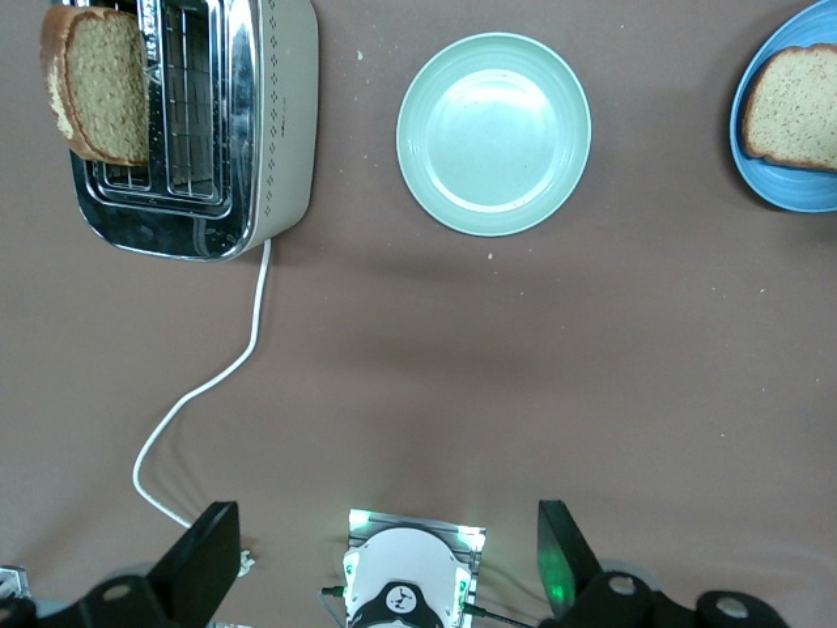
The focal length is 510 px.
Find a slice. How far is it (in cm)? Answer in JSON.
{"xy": [92, 46], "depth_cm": 34.5}
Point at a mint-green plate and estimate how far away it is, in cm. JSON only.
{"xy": [492, 136], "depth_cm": 53.4}
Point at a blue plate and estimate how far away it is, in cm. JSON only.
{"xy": [791, 189], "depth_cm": 52.7}
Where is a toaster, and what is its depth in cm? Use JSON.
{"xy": [222, 186], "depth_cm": 39.7}
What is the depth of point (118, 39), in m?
0.363
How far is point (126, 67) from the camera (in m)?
0.374
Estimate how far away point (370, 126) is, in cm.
54.5
